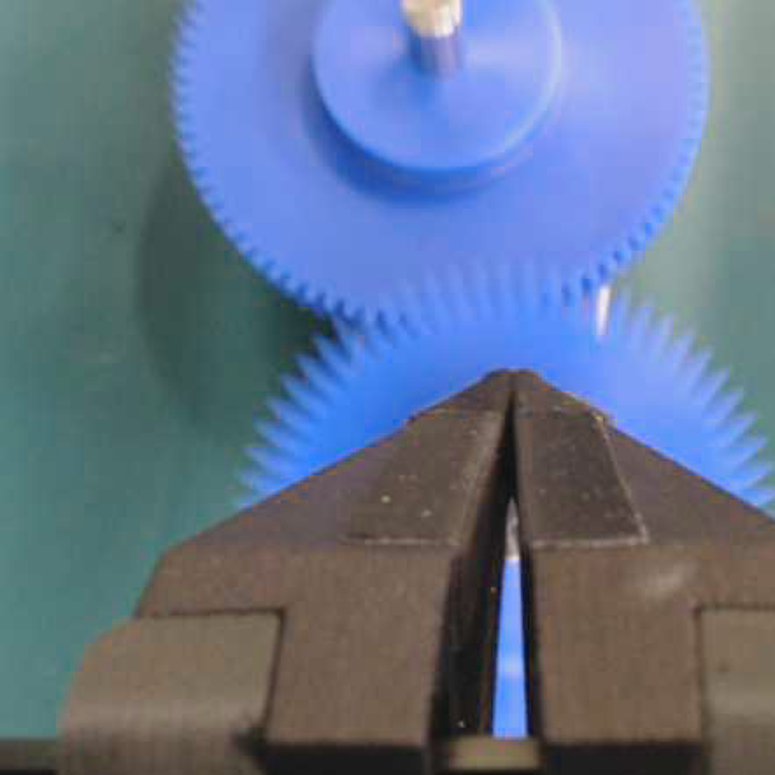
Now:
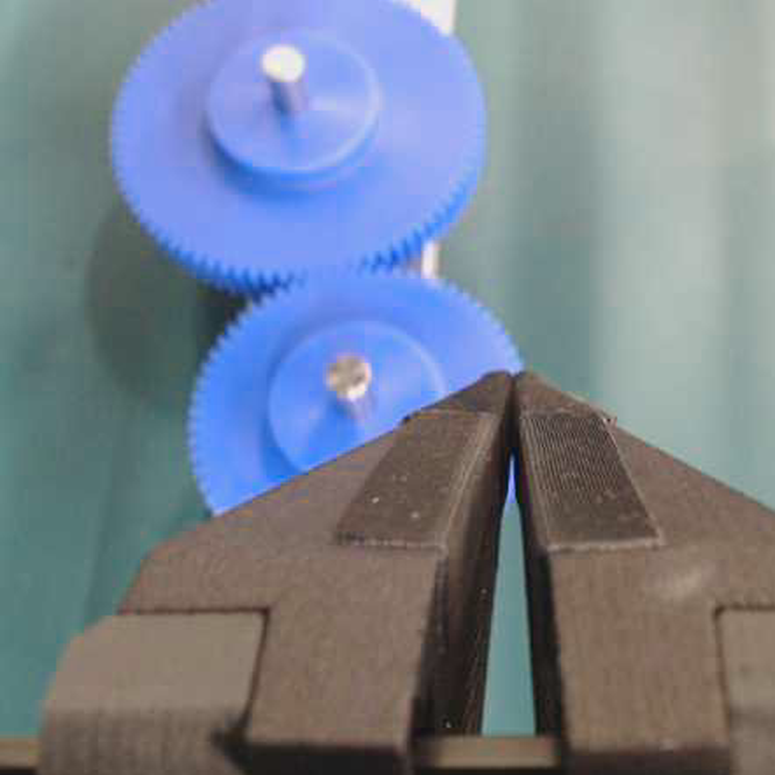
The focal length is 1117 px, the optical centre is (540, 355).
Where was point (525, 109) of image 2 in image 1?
[742, 51]
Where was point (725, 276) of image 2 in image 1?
out of view
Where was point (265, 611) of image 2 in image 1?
on the gripper
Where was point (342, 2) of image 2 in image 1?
out of view
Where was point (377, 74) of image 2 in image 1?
[561, 14]
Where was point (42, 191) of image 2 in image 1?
[80, 124]
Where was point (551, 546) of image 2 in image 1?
on the gripper
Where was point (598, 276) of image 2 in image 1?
out of view
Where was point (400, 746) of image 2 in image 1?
on the gripper
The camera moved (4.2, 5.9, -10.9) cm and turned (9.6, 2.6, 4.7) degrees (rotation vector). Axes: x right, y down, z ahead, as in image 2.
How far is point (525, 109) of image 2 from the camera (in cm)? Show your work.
Same point in image 1: (742, 51)
Lens distortion: small
Without the rotation = (742, 51) rotated by (-9.6, -2.6, -4.7) degrees = (667, 233)
Parallax in x = 667 - 525 = 142 px
Pixels from centre = 667 - 540 = 127 px
Depth = (focal length × move right - pixels from centre × move ahead) / parallax = (1117 × 4.2 - 127 × (-10.9)) / 142 = (4691.4 - (-1384.3)) / 142 = 6075.7 / 142 = 42.8 cm
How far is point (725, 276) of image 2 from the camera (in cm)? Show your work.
Same point in image 1: out of view, so can't triangulate
Depth by eye ≈ 40.3 cm
